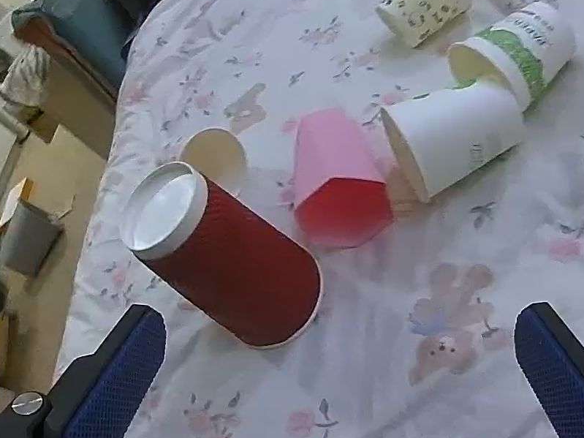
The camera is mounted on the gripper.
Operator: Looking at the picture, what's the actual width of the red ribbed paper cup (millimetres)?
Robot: 66 mm.
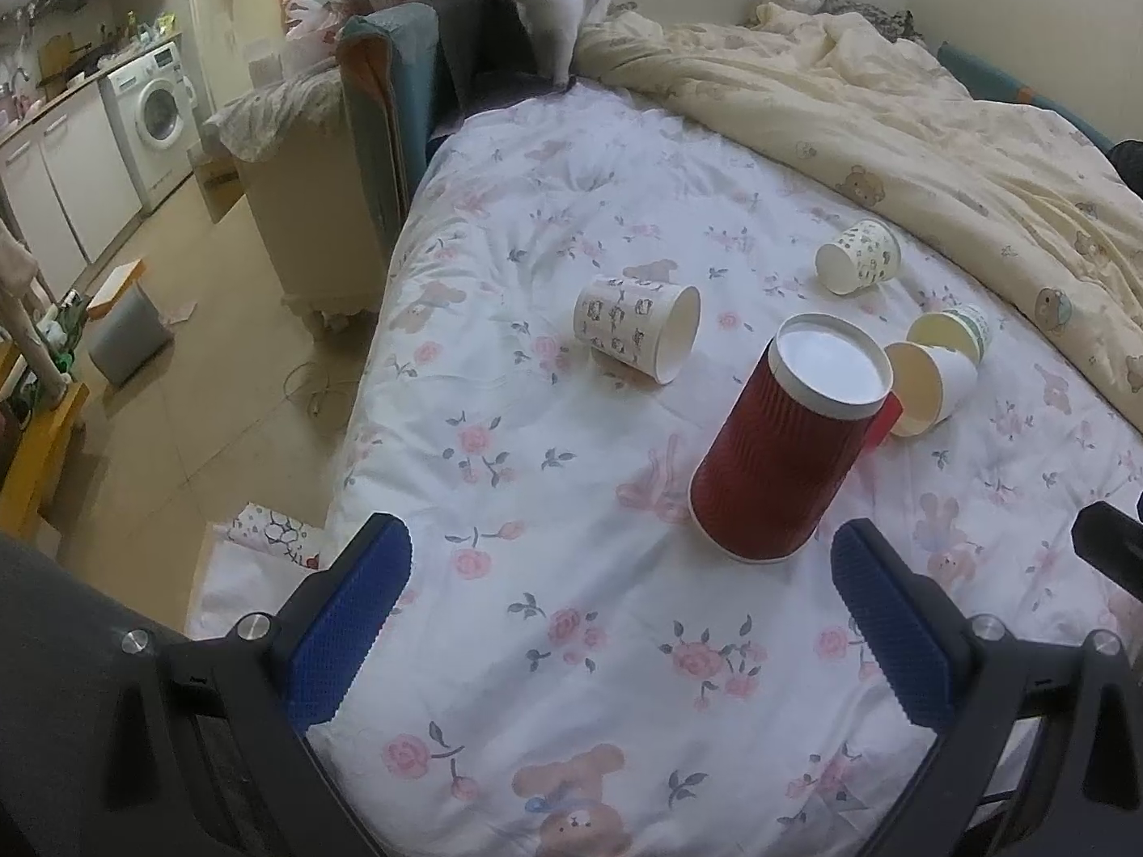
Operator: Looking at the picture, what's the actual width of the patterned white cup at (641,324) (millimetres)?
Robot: 58 mm.
